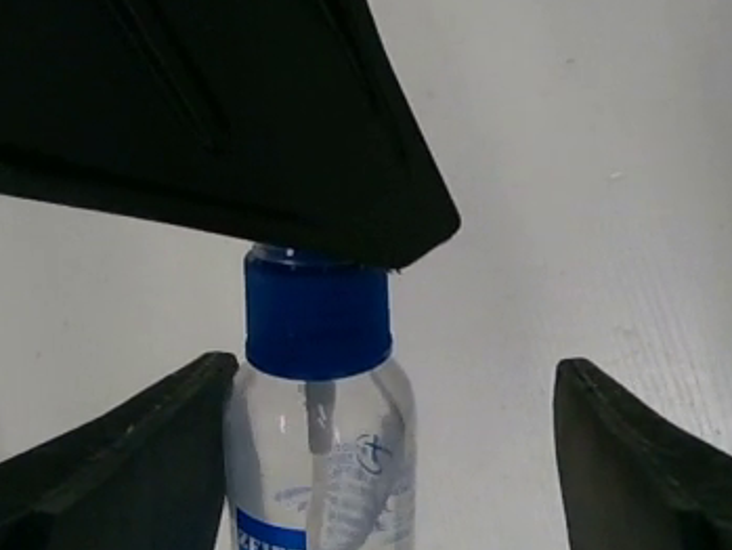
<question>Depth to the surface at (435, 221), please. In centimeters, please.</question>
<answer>11.6 cm</answer>
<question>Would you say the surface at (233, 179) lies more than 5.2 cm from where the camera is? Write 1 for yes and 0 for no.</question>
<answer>1</answer>
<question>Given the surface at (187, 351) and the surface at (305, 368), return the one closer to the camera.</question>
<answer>The surface at (305, 368)</answer>
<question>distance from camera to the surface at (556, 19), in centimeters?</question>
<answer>34.8 cm</answer>
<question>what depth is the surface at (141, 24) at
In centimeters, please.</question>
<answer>8.9 cm</answer>
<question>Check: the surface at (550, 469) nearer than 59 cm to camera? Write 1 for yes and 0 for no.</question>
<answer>1</answer>
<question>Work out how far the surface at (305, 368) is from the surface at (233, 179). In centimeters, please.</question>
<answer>3.3 cm</answer>
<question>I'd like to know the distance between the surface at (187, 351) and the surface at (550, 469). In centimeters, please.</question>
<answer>22.0 cm</answer>
